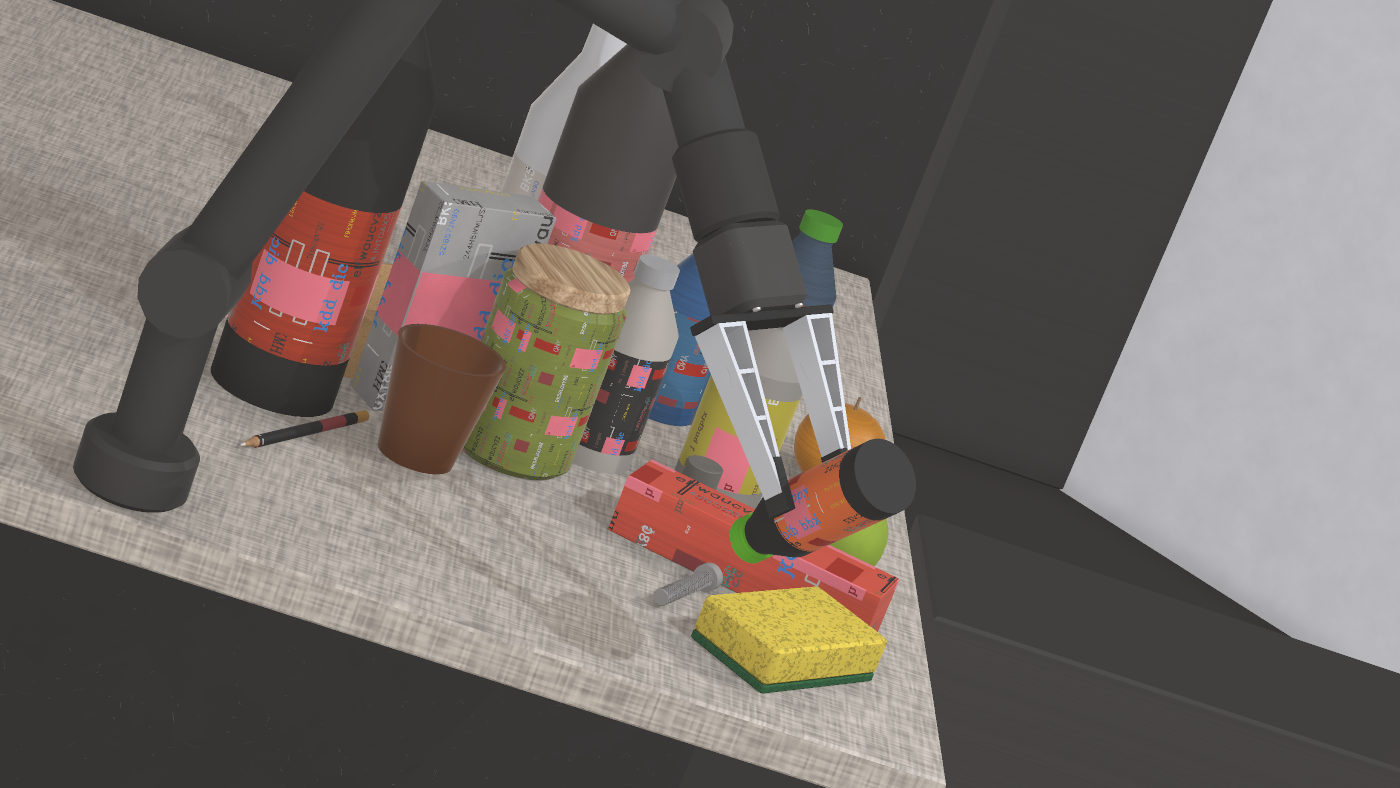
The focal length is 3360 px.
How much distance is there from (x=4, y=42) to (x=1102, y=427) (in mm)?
2719

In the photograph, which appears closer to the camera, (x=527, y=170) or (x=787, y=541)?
(x=787, y=541)

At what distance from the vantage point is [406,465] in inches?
89.41

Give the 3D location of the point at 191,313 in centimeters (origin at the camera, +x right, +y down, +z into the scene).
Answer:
(-30.6, -4.8, 201.9)

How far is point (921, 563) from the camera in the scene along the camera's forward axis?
4012 mm

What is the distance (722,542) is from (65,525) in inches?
18.01

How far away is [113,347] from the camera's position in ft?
7.495

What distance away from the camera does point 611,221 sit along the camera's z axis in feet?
7.819

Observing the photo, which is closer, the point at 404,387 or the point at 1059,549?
the point at 404,387

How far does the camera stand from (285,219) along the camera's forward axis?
224.0 cm

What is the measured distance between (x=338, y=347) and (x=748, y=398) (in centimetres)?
37.5

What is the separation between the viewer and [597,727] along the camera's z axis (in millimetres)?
3189

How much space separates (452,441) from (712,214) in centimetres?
30.9

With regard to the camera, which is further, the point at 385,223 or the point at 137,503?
the point at 385,223

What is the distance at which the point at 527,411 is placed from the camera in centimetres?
229.9

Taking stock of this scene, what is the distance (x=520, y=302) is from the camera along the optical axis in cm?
228.3

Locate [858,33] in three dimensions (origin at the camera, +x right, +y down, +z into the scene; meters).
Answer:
(0.139, -0.316, 2.948)
